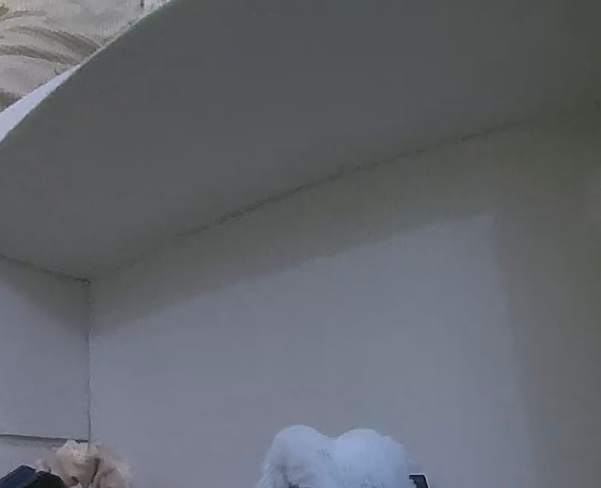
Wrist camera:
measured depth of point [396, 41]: 163 mm
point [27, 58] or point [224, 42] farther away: Point [27, 58]
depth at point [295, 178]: 238 mm
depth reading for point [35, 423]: 247 mm
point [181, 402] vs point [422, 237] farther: Point [181, 402]
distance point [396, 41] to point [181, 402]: 196 mm
